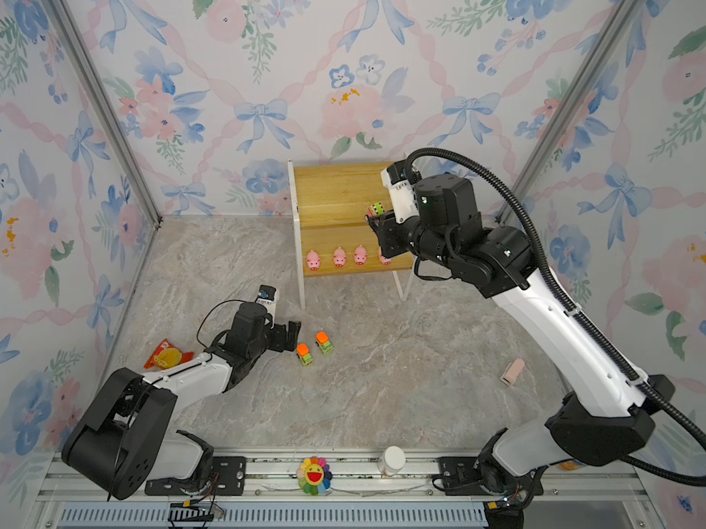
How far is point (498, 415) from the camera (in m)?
0.84
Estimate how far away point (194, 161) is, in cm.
109.2
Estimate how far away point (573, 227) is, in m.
0.94
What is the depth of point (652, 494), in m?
0.73
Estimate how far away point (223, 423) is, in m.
0.83
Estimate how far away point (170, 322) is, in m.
0.98
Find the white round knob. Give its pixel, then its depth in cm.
(393, 460), 70.8 cm
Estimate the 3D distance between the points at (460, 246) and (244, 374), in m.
0.46
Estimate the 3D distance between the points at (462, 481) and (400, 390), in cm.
21.1
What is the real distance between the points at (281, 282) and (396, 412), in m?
0.46
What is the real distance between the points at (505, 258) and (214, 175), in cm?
90.9
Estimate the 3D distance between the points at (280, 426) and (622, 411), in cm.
62.5
